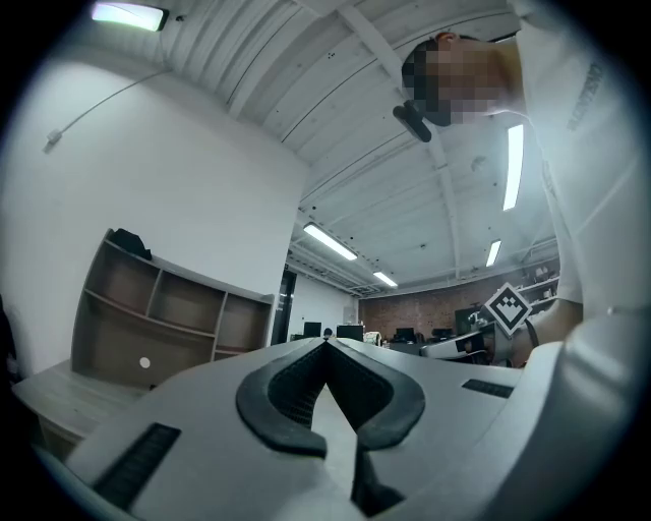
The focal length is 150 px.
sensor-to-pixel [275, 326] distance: 3.61 m
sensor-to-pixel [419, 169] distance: 1.49 m
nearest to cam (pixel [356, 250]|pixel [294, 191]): Pixel [294, 191]
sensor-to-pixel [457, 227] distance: 1.94 m
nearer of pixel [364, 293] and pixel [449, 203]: Pixel [449, 203]
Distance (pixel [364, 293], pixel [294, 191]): 4.70 m
